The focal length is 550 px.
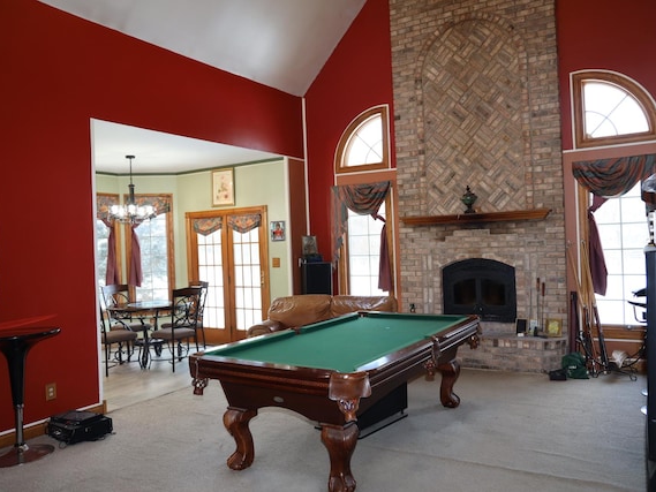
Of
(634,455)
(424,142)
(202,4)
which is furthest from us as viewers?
(424,142)

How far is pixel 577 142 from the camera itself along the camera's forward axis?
633cm

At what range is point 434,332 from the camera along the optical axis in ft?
13.9

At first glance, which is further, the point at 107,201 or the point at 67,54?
the point at 107,201

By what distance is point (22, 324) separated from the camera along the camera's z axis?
470 centimetres

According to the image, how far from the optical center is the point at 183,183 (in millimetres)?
9173

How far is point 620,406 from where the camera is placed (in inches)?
191

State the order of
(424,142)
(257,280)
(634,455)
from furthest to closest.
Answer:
(257,280)
(424,142)
(634,455)

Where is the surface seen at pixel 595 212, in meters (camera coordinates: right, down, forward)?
(3.08, -0.39, 6.29)

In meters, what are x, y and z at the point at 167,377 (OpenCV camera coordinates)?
(-1.96, 1.61, 6.83)

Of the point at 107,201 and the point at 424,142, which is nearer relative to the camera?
the point at 424,142

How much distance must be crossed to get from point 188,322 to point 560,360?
4.81m

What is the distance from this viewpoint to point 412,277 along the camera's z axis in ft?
23.6

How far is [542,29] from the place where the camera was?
6.39 metres

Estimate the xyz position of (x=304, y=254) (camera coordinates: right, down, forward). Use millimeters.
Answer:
(-322, 114, 7801)

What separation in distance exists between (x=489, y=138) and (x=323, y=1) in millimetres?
2735

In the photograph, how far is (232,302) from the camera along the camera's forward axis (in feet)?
28.9

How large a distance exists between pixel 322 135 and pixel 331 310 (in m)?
2.79

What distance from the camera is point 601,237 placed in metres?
6.28

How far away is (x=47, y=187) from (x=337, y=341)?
9.71ft

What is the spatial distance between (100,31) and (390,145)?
3753 millimetres

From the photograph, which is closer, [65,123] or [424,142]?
[65,123]

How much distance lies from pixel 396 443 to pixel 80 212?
3495mm
